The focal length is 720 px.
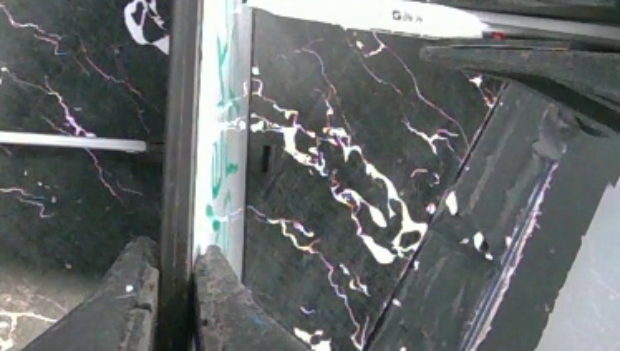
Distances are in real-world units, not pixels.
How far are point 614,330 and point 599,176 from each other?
0.359ft

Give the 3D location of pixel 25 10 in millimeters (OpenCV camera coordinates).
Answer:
(-121, -71, 289)

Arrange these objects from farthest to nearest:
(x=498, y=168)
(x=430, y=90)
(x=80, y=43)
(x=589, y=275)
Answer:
(x=589, y=275) → (x=498, y=168) → (x=430, y=90) → (x=80, y=43)

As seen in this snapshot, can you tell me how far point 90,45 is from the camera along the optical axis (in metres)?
0.307

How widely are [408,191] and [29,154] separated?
22.2 cm

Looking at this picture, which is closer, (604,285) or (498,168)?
(498,168)

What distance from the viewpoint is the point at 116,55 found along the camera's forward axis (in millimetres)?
315

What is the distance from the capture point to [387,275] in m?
0.413

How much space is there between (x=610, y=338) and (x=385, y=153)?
0.244 metres

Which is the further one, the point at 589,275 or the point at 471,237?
the point at 589,275

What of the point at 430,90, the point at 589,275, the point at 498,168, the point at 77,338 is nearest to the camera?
the point at 77,338

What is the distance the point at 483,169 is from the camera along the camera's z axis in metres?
0.467

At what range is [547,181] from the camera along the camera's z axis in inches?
19.91

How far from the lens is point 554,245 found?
0.508m

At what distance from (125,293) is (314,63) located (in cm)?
29.3

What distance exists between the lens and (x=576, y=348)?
518 mm

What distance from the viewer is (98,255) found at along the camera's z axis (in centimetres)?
30.6

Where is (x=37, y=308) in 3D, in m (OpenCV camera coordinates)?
(-0.115, 0.056, 0.288)

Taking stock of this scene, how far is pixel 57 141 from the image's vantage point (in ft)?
0.966

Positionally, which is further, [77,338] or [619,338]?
[619,338]

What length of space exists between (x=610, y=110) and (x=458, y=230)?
223mm

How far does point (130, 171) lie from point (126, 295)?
221mm

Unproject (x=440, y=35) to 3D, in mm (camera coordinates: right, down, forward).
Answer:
(37, -42, 223)
